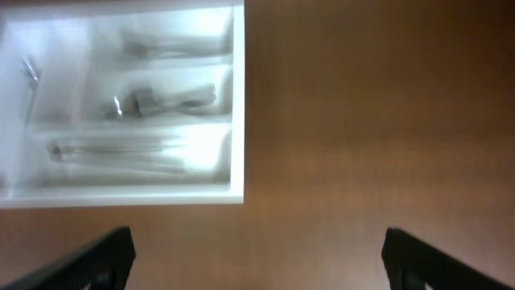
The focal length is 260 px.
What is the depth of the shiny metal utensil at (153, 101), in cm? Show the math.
True span ≈ 19.8 cm
Edges: (110, 106), (215, 95)
Span in the image = √((215 - 110)² + (106 - 95)²) = 106 px
Depth = focal length × true span / span in the image = 260 × 19.8 / 106 = 48.6 cm
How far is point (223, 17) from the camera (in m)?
0.475
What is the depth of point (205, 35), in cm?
49.3
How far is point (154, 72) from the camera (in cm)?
49.5
